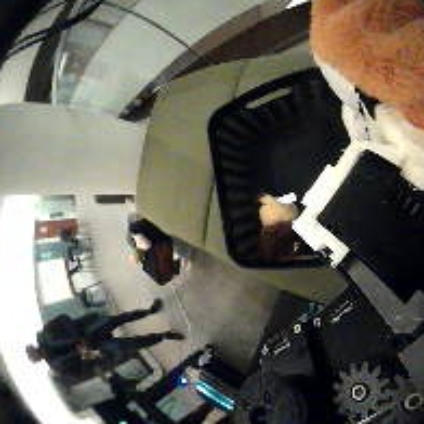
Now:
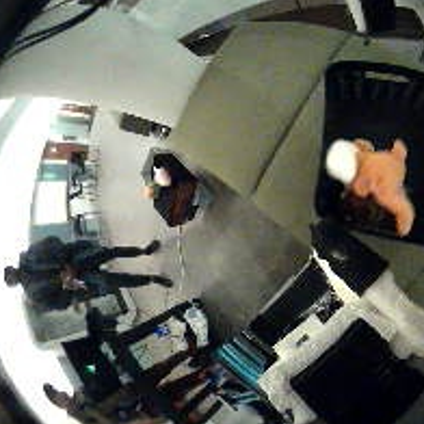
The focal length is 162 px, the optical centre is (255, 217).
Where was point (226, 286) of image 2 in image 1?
[228, 327]
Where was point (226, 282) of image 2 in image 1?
[227, 323]
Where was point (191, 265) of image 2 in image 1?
[194, 315]
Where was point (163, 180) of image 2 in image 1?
[144, 244]
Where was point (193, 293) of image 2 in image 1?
[203, 340]
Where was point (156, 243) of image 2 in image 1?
[158, 302]
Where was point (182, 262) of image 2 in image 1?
[186, 315]
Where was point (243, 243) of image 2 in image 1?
[230, 282]
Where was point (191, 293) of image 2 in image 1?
[201, 341]
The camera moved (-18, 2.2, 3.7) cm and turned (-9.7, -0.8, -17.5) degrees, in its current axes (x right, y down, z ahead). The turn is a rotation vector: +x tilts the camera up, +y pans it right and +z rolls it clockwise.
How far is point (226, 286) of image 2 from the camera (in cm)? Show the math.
Match in image 1: (228, 327)
Lens distortion: too large to triangulate
Estimated depth ≈ 125.4 cm
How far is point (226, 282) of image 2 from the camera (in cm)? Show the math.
Match in image 1: (227, 323)
Lens distortion: too large to triangulate
Estimated depth ≈ 125.0 cm
